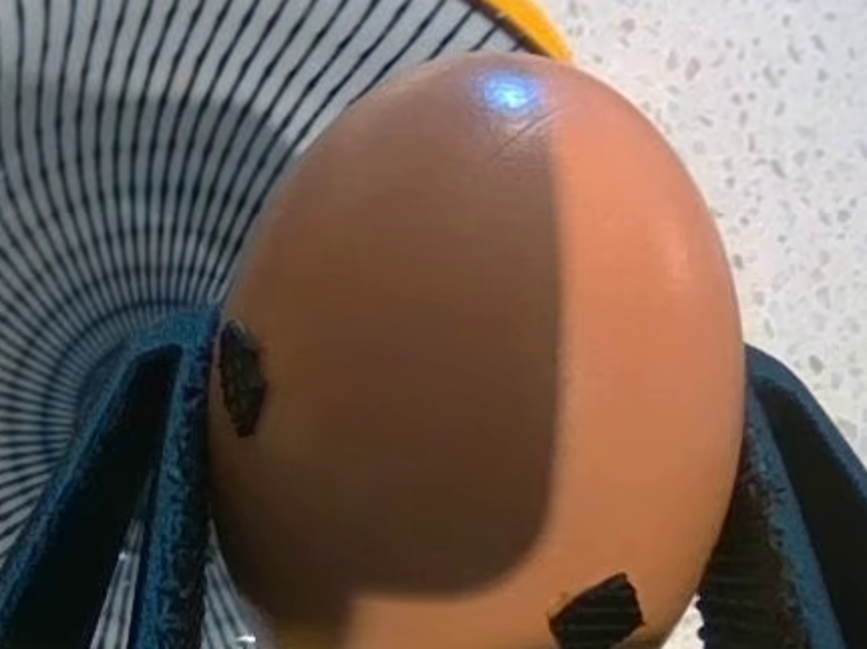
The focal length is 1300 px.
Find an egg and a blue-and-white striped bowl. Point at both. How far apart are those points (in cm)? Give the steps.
Egg: pixel (479, 344), depth ≈ 8.9 cm
Blue-and-white striped bowl: pixel (87, 113), depth ≈ 17.3 cm
Difference in the image plane ≈ 5.6 cm
Depth difference = 17.3 - 8.9 = 8.4 cm
Straight-line distance = sqrt(difference in the image plane^2 + depth difference^2) = sqrt(5.6^2 + 8.4^2) = 10.1 cm
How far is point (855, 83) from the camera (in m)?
0.285
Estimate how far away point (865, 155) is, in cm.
28.4
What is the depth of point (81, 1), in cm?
15.8
